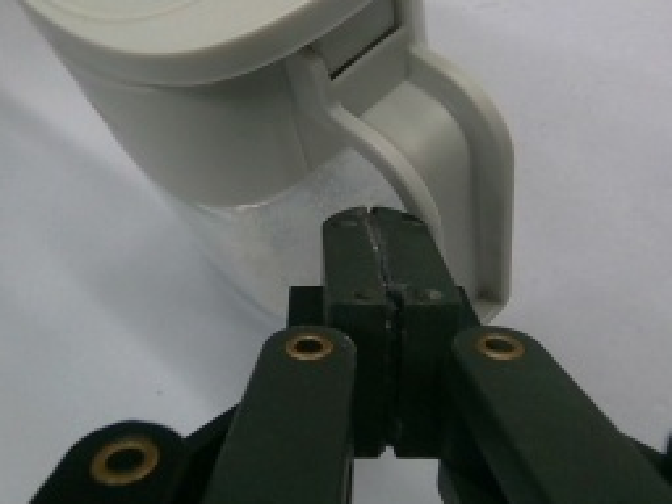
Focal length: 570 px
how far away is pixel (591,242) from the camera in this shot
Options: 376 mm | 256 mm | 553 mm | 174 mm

174 mm

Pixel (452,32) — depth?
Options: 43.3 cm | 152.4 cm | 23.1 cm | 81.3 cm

23.1 cm

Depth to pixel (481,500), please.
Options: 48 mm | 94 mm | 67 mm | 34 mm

67 mm

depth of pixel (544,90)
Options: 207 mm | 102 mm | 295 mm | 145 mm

207 mm

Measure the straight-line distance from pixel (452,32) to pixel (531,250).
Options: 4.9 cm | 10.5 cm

10.5 cm

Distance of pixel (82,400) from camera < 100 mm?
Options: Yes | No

No

